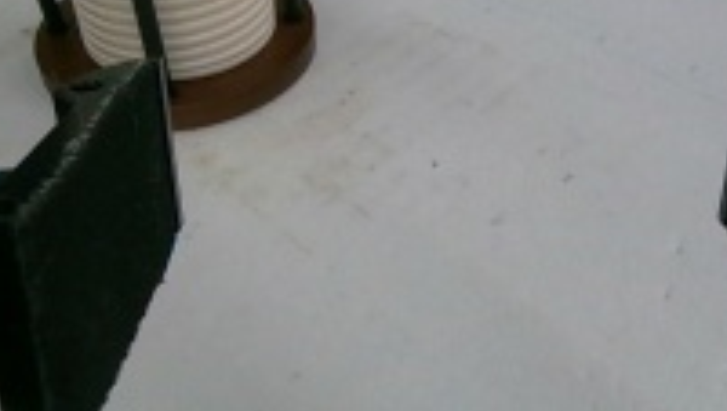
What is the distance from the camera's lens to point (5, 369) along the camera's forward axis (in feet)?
0.24

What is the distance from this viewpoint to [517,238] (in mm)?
243

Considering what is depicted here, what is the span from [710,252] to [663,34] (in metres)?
0.12

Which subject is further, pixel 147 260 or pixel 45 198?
pixel 147 260

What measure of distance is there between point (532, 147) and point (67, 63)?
0.563 feet

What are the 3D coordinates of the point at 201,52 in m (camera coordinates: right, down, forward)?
(-0.056, -0.054, 0.276)

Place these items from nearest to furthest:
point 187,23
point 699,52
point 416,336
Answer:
point 416,336 < point 187,23 < point 699,52

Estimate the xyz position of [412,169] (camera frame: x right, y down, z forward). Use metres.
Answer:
(0.017, -0.012, 0.265)

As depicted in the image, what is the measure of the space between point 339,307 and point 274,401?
3.3cm

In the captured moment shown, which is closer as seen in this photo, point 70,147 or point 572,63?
point 70,147

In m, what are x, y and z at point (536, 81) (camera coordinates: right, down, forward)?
(0.066, -0.047, 0.298)

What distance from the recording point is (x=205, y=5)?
26.6 centimetres

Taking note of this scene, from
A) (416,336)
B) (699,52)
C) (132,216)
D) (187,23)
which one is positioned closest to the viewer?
(132,216)

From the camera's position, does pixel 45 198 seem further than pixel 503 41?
No

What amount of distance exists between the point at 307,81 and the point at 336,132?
3.2 cm

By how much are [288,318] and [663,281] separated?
109mm

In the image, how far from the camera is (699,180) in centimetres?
26.0

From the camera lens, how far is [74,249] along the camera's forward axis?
7.9 centimetres

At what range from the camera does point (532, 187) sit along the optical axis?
25.8 centimetres

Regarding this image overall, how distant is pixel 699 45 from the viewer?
0.32m

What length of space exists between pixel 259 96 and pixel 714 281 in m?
0.16

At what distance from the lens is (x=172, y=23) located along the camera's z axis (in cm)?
26.5

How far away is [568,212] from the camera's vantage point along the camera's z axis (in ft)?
0.82
